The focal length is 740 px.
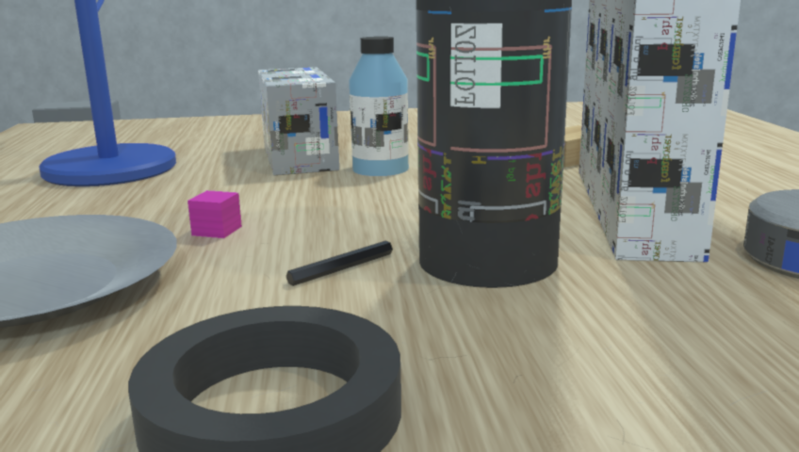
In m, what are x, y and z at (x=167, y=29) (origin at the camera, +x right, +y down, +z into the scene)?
(-0.931, -0.787, 2.965)

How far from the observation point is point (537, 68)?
0.395m

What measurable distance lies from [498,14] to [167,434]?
25.6 cm

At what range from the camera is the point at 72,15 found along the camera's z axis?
299.7 centimetres

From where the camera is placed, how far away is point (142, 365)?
0.304m

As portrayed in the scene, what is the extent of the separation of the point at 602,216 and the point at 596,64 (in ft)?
0.411

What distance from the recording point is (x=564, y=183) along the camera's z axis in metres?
0.641

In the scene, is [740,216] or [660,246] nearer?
[660,246]

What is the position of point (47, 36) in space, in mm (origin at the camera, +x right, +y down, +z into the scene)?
(-1445, -780, 3039)

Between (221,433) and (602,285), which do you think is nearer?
(221,433)

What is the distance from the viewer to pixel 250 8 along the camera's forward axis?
2.896 meters

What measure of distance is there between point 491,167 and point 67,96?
122.46 inches

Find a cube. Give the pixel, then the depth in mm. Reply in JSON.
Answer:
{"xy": [215, 214], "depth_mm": 518}

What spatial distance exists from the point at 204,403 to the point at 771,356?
262mm

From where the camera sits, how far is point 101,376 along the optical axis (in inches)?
13.55

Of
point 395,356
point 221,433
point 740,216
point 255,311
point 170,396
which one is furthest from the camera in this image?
point 740,216

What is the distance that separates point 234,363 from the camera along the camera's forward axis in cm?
34.0

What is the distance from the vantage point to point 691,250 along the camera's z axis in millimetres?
460
